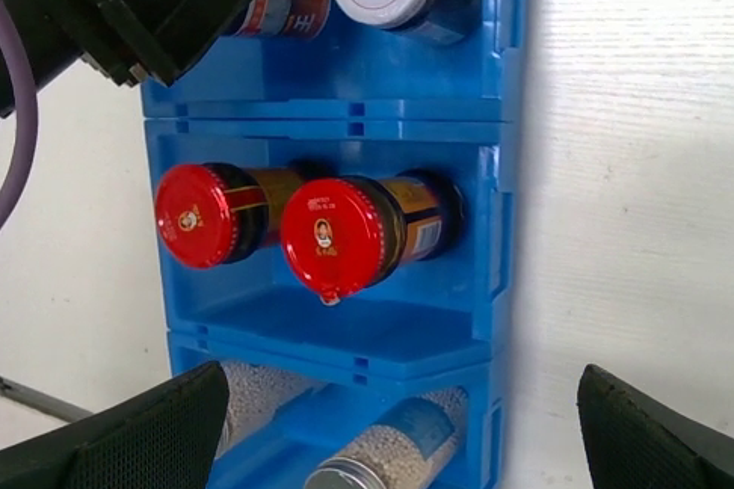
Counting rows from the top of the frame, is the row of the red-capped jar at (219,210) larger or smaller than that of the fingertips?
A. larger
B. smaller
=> B
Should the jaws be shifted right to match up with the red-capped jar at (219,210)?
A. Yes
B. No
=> B
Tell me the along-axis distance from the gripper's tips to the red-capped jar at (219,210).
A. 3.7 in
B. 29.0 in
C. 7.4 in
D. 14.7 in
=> C
